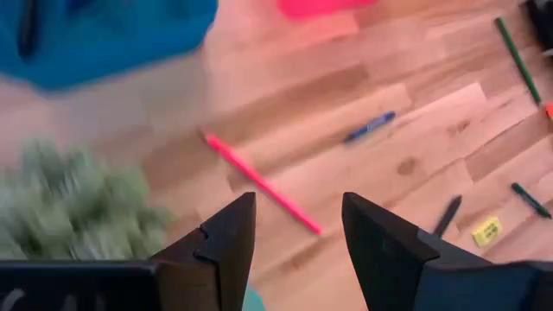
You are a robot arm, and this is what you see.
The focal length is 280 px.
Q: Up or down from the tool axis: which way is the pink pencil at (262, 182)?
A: Go down.
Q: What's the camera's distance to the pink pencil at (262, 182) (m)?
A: The depth is 0.308 meters.
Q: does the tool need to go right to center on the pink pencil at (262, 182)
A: No.
